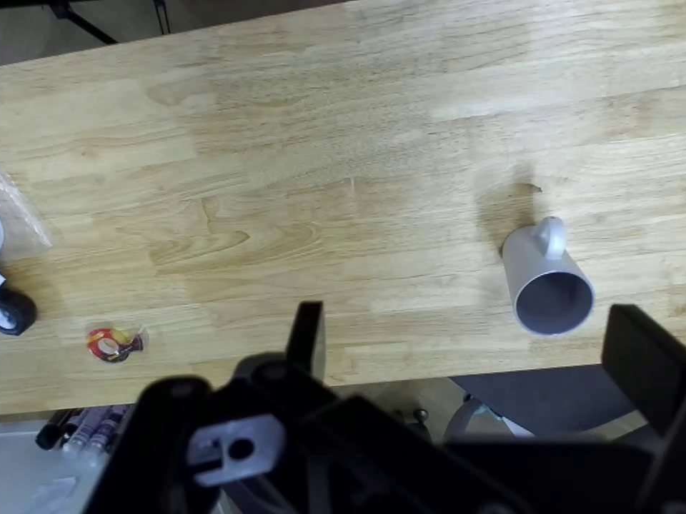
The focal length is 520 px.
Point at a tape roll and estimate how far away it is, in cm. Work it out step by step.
Position in the image: (111, 345)
Opposite edges: (86, 345), (143, 345)
Span in pixels = 143 - 86 = 57 px
Physical span ~ 8.1 cm
Depth = focal length * physical span / span in pixels = 520 * 8.1 / 57 = 73.9 cm
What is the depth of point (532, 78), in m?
0.571
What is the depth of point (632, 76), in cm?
56.4
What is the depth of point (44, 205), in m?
0.683
